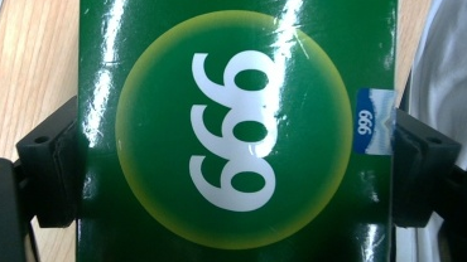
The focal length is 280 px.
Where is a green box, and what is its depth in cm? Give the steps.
Position in the image: (237, 49)
Opposite edges: (80, 110), (391, 110)
Size in pixels = 391 − 80 = 311 px
Physical size ≈ 7.5 cm
Depth = focal length × physical size ÷ size in pixels = 280 × 7.5 ÷ 311 = 6.8 cm
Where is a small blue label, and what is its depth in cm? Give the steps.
Position in the image: (375, 100)
Opposite edges: (372, 154), (375, 90)
Size in pixels = √((375 − 372)² + (154 − 90)²) = 64 px
Physical size ≈ 1.5 cm
Depth = focal length × physical size ÷ size in pixels = 280 × 1.5 ÷ 64 = 6.6 cm
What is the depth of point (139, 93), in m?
0.066
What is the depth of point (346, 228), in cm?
6.6
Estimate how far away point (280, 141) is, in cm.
6.5
